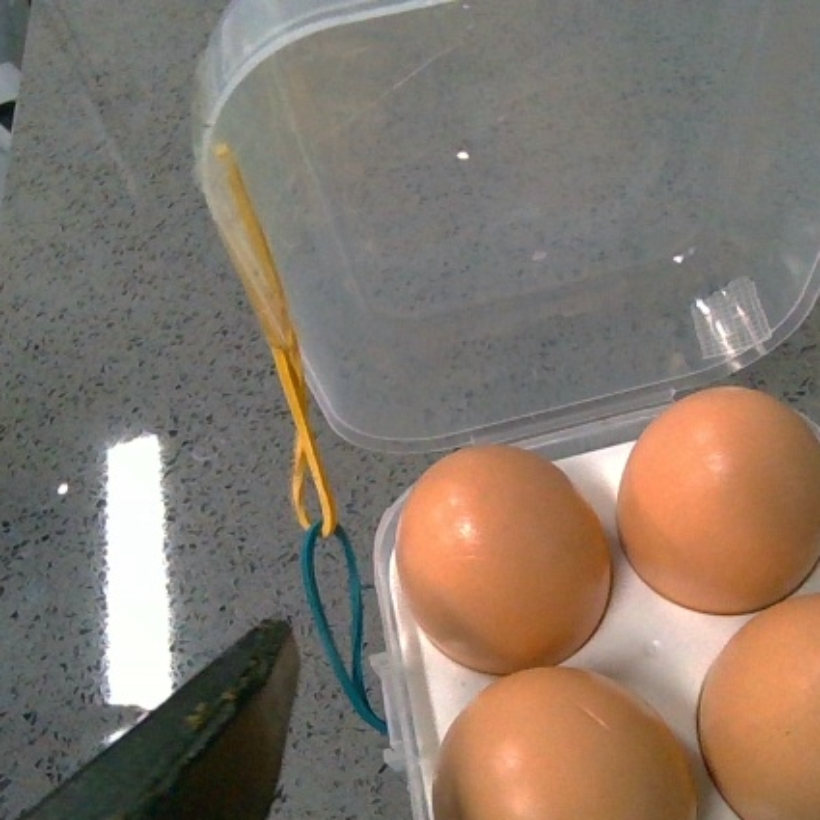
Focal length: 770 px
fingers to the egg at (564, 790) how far Something like 27 mm.
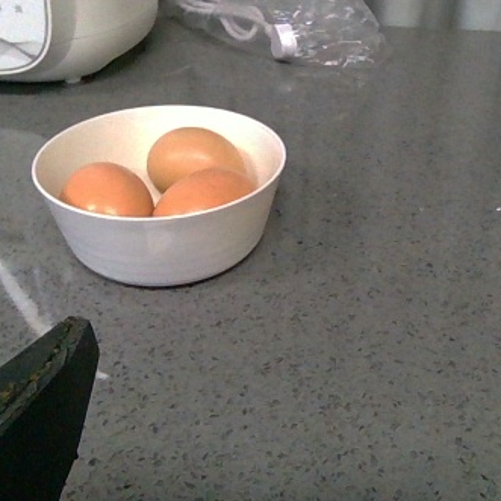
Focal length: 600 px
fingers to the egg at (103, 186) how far Something like 191 mm.
